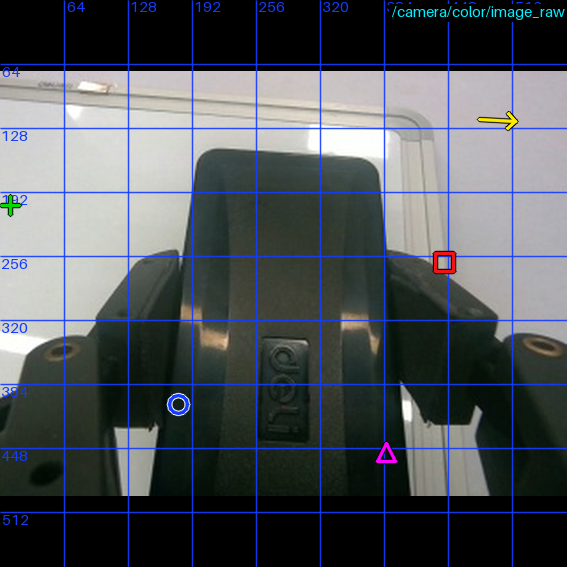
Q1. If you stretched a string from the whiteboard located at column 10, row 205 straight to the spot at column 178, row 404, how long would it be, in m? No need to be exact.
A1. About 0.19 metres, straight-line.

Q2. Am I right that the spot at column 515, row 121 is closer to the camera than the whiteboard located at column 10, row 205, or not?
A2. No.

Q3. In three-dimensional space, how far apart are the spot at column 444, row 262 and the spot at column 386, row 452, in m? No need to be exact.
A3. Somewhere around 0.13 metres.

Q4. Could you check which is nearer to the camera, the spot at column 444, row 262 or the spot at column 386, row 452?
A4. The spot at column 386, row 452 is nearer the lens.

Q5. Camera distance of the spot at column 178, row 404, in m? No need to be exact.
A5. Depth: 0.07 metres.

